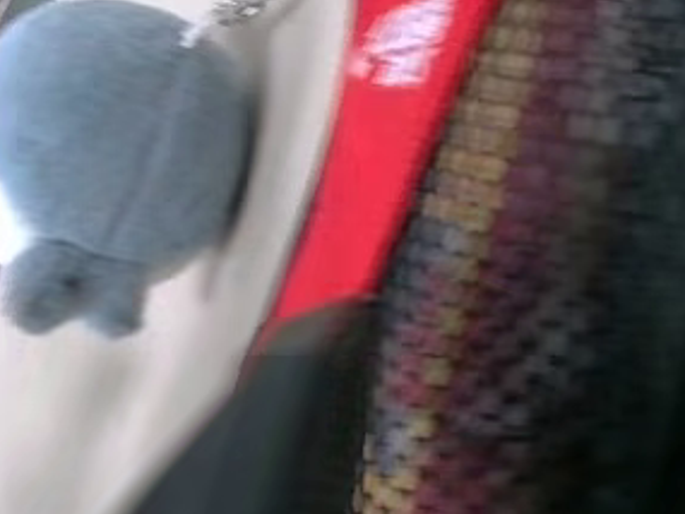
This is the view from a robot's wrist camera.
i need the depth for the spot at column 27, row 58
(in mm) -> 235 millimetres.
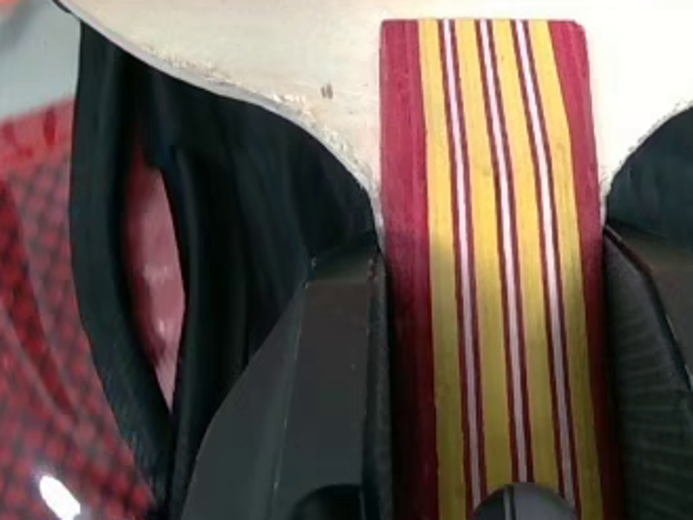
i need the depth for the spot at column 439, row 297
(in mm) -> 83 millimetres.
